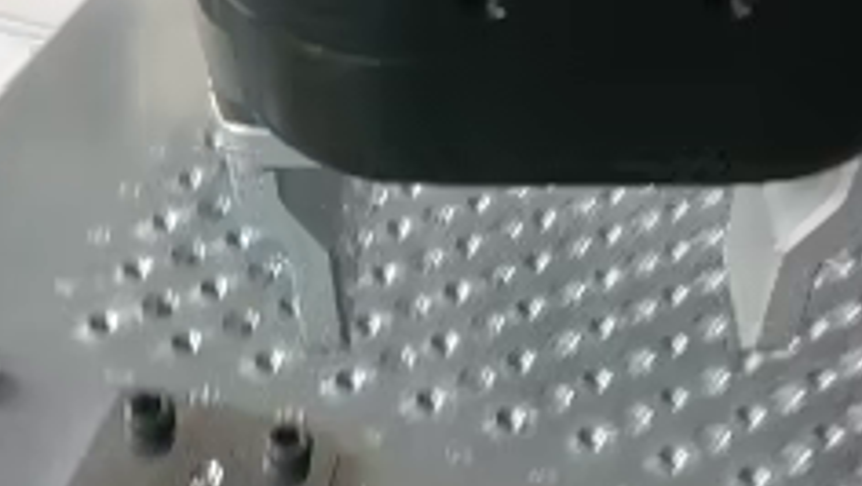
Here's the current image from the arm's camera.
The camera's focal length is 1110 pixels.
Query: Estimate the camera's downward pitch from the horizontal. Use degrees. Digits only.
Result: 40
